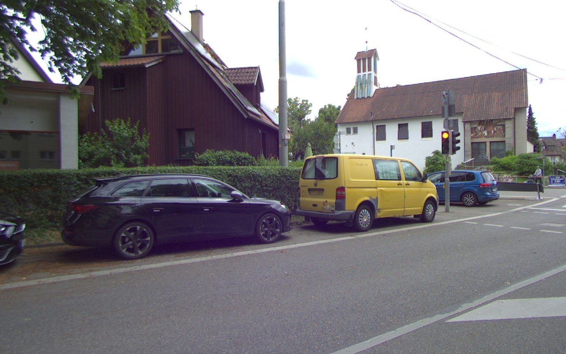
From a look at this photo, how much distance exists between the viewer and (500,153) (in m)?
43.0

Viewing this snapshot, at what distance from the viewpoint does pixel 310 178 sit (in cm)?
946

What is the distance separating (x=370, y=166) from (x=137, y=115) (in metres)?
10.8

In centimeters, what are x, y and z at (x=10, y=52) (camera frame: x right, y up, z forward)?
(-598, 262, 789)

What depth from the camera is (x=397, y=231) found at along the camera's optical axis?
28.3 ft

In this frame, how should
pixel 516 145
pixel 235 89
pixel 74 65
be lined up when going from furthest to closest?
pixel 516 145, pixel 235 89, pixel 74 65

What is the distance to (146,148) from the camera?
612 inches

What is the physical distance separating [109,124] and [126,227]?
438 inches

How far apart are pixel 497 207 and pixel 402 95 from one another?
42476 millimetres

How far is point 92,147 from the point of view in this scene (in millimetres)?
14413

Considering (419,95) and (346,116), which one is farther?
(346,116)

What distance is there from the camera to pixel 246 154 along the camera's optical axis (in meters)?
15.6

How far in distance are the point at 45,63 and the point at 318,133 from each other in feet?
51.6

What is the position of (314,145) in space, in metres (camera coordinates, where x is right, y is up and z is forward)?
(1.86, 1.74, 20.69)

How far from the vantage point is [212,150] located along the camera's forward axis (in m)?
15.0

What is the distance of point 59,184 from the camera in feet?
25.9

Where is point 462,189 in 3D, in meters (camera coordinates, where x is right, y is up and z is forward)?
(8.28, -0.54, 16.22)

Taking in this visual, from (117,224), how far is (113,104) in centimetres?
1134

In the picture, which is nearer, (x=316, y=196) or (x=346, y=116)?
(x=316, y=196)

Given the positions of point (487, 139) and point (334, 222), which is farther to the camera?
point (487, 139)

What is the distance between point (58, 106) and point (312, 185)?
9.08 meters

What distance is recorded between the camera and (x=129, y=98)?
15.6 metres

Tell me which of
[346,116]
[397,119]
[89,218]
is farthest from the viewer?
[346,116]
